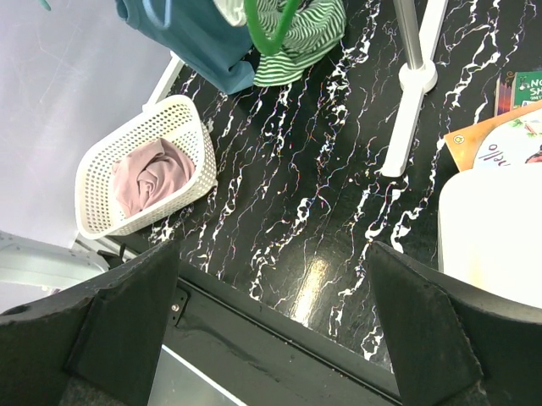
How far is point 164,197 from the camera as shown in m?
0.674

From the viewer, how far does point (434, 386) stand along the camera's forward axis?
88mm

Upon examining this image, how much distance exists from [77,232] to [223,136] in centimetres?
47.0

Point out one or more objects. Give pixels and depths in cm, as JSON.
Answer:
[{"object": "black marbled table", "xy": [288, 212], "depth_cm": 61.0}, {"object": "orange packet", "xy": [476, 138], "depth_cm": 44.9}, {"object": "green packet", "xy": [527, 89], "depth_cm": 44.7}, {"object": "worktop", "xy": [322, 212], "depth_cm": 58.1}]

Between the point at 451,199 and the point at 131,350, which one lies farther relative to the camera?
the point at 451,199

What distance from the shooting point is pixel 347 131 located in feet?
1.980

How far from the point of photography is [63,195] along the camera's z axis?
0.796 meters

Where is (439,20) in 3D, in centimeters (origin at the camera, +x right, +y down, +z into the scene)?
(28.5, -32.1, 56.5)

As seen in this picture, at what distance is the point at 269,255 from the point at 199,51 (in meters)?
0.406

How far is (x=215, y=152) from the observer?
728mm

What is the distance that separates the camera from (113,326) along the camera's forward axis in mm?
91

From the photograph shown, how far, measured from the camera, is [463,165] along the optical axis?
44.7cm

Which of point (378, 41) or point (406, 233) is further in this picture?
point (378, 41)

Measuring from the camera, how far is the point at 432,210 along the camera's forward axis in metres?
0.506

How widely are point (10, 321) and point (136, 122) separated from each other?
0.767 meters

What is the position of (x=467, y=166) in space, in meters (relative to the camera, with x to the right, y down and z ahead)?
(0.260, -0.055, 0.444)

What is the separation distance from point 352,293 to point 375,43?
0.467m

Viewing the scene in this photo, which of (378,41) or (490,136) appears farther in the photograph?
(378,41)
